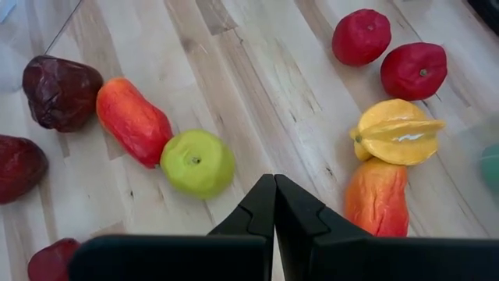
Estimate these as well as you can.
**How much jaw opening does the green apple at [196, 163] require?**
7.1 cm, roughly.

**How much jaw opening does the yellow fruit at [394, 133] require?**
8.4 cm, roughly.

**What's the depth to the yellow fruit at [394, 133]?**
Looks like 25.2 cm.

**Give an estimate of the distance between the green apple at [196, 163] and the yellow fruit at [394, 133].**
~19.6 cm

